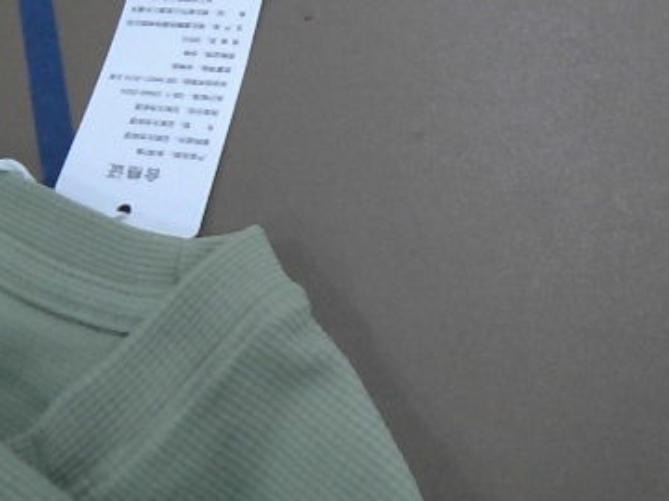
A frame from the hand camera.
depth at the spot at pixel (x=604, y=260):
191 millimeters.
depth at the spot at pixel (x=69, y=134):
234 millimeters.
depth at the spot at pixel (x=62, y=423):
190 millimeters.
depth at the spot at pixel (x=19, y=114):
240 millimeters.
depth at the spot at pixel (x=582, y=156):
204 millimeters.
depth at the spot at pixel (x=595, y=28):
219 millimeters.
